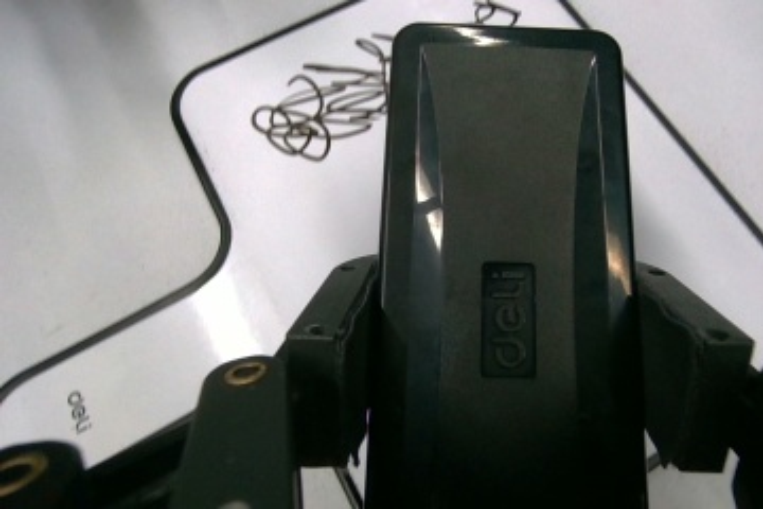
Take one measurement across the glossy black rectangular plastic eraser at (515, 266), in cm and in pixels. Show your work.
Actual span ≈ 4.2 cm
Edge pixels: (382, 266), (632, 266)
Span in the image = 632 - 382 = 250 px
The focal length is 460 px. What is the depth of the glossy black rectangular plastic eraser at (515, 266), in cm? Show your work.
Distance from the camera = focal length * actual span / span in the image = 460 * 4.2 / 250 = 7.7 cm
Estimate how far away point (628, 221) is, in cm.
7.8
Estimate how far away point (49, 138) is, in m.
0.177
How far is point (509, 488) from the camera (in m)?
0.071
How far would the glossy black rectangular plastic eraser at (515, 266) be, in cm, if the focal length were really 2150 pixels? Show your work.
Distance from the camera = focal length * actual span / span in the image = 2150 * 4.2 / 250 = 36.1 cm
